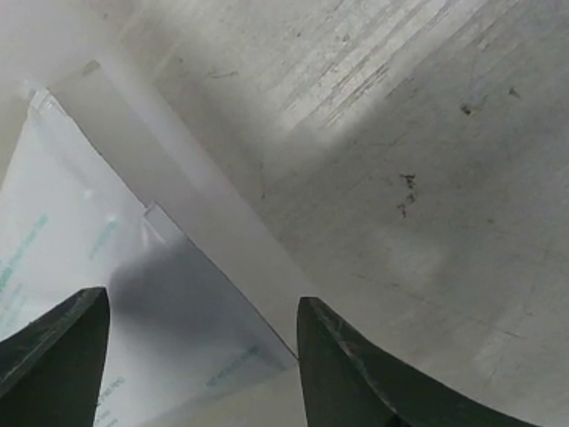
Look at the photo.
How much more depth does the point at (292, 221) have than the point at (545, 39)? Report lengths in millimetres. Leave out the unit.
39
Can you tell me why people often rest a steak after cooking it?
Resting lets the juices settle, so less runs out when the steak is cut.
The spot at (132, 123): more than 100 millimetres from the lens or not? Answer yes or no.
yes
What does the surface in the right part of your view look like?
It is a grey surface with scratches and a few small dark marks.
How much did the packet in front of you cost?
I can't tell its price from the photo.
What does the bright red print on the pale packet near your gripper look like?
The print on the packet isn't bright red; it's a faint green or teal.
The point at (520, 161) is it farther from camera than the point at (346, 283)? Answer yes or no.
no
For this image, determine the depth of the point at (198, 260). Report lengths in millimetres. Leave out the unit.
149
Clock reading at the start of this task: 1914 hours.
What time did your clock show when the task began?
1914 hours.
